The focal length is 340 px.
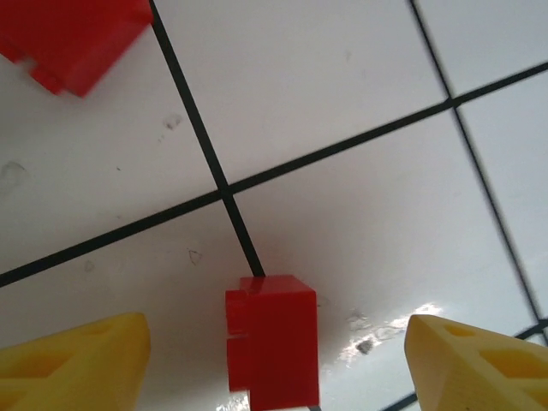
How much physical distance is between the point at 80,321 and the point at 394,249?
0.377 ft

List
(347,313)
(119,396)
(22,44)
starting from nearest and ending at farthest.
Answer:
(119,396)
(22,44)
(347,313)

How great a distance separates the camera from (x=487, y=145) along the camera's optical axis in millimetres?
140

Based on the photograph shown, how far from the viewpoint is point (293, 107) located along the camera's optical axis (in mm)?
127

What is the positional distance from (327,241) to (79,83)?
0.327 feet

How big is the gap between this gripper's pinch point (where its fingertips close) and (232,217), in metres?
0.044

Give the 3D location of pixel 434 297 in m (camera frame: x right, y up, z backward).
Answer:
(0.064, -0.035, -0.133)

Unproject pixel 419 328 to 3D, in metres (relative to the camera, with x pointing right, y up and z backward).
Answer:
(0.038, -0.031, -0.087)

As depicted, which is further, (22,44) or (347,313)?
(347,313)

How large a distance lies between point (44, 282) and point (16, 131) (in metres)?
0.051

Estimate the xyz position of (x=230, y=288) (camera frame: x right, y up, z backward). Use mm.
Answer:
(-15, -29, -120)

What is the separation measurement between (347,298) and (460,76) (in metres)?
0.103

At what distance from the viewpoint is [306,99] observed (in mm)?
128

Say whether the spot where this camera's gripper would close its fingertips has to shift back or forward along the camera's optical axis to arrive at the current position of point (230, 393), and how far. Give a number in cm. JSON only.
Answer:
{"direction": "forward", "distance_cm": 2.5}

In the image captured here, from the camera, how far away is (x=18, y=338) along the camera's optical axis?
0.109 metres

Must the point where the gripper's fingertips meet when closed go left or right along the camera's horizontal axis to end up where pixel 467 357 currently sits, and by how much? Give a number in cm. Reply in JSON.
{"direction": "right", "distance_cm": 3.8}

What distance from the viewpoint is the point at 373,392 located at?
0.127 meters

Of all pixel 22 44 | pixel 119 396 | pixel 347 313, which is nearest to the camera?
pixel 119 396

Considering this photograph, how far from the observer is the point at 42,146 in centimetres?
11.3

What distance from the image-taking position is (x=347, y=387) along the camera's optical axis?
0.125 meters

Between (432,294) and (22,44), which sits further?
(432,294)

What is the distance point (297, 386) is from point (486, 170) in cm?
11.4

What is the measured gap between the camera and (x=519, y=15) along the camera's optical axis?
14.6 centimetres

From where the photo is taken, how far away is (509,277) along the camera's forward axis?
13.9 cm

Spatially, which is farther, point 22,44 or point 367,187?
point 367,187

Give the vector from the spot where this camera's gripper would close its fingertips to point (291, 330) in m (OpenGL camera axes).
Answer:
(0.004, 0.000, 0.001)
